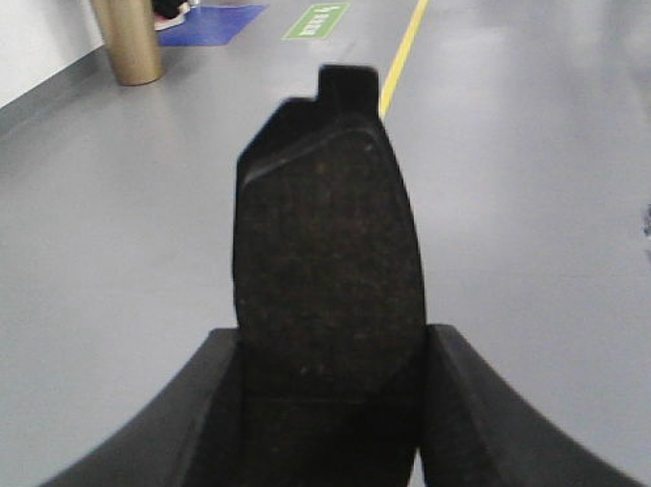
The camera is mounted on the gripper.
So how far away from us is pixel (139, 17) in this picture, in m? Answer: Approximately 3.349 meters
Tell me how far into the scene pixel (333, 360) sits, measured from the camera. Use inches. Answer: Approximately 4.7 inches
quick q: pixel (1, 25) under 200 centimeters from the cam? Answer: No
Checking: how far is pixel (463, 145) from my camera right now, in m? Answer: Approximately 2.532 meters
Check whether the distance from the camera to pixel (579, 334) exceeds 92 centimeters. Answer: Yes
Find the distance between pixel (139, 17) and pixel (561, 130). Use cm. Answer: Approximately 219.1 centimeters
